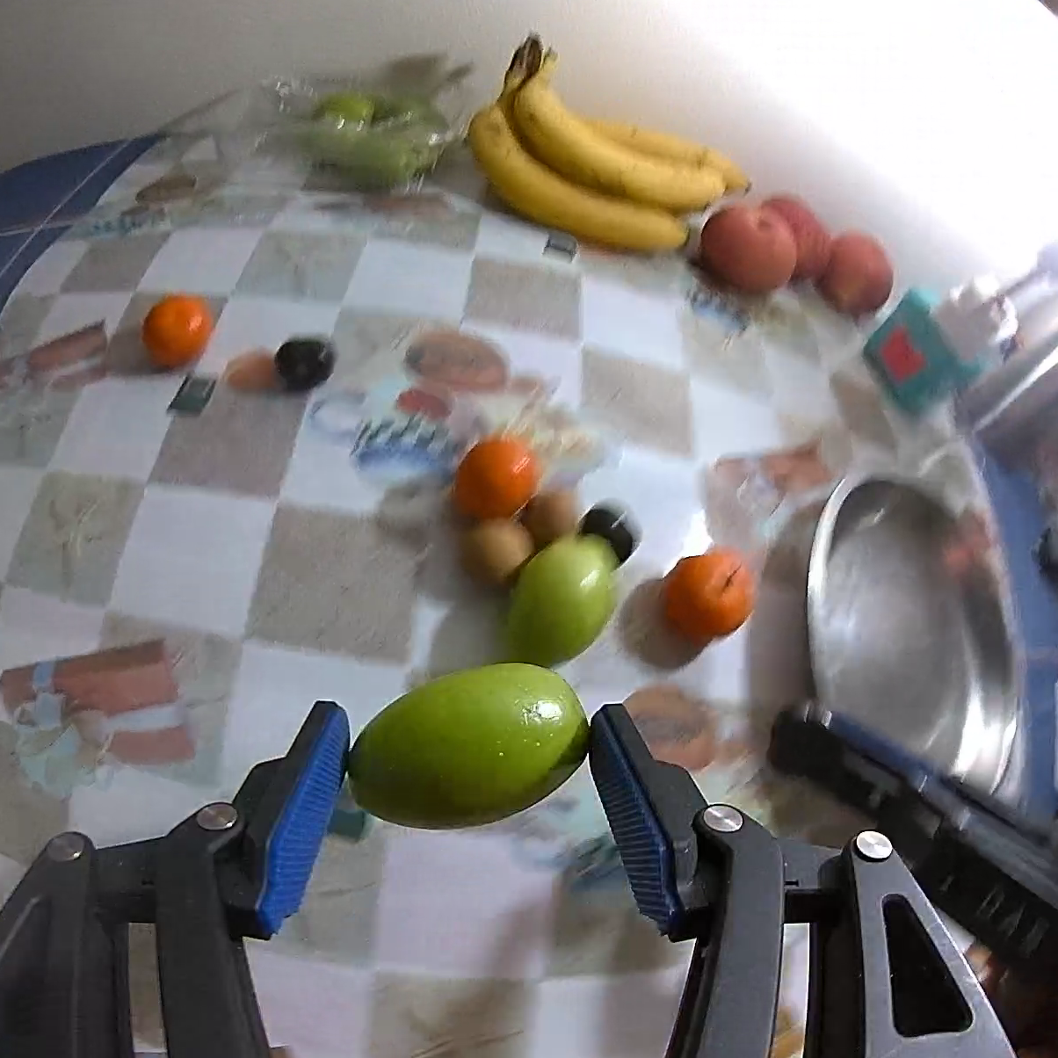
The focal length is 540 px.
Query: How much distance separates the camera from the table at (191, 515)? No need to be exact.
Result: 21cm
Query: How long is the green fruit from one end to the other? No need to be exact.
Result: 6cm
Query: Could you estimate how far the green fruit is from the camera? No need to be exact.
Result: 11cm
